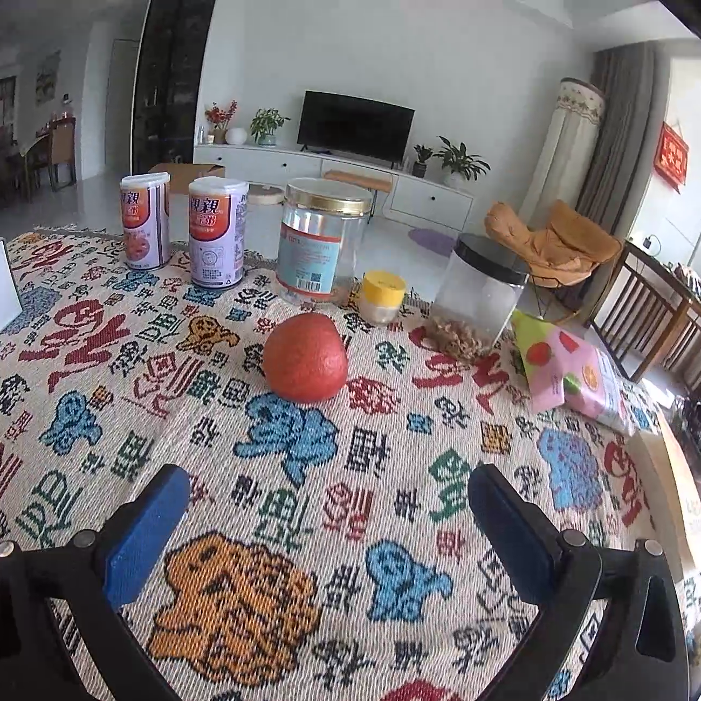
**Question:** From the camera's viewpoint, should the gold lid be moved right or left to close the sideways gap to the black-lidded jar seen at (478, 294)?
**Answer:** right

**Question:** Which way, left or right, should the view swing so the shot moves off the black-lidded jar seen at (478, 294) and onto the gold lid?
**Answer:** left

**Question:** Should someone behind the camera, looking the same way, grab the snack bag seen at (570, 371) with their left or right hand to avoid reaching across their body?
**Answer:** right

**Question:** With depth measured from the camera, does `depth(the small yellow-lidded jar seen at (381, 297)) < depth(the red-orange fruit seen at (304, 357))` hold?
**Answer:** no

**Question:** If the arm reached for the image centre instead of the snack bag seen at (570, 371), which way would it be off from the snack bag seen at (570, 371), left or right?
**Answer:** left

